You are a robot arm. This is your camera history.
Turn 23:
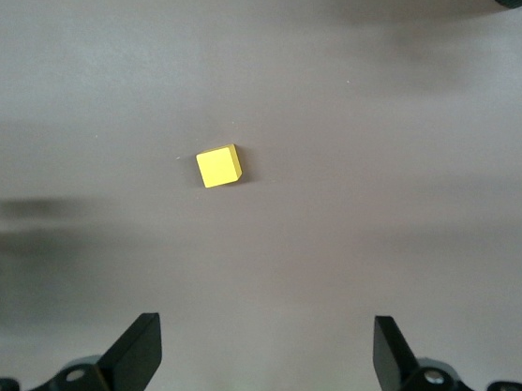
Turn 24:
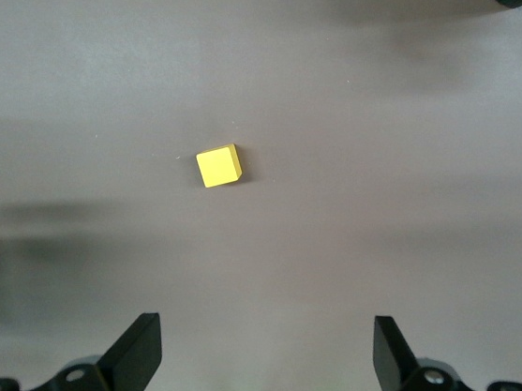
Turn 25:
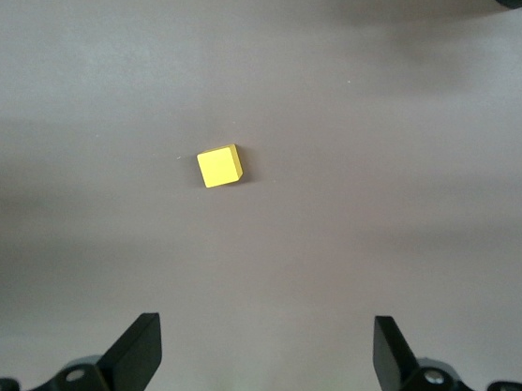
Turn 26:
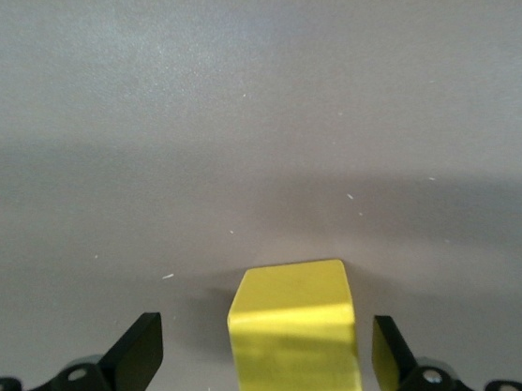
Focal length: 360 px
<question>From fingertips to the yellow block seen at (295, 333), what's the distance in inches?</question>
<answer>1.2 inches</answer>
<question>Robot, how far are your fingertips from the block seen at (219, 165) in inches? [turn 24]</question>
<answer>14.8 inches</answer>
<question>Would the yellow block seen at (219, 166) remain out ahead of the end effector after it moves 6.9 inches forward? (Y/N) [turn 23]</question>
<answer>Y</answer>
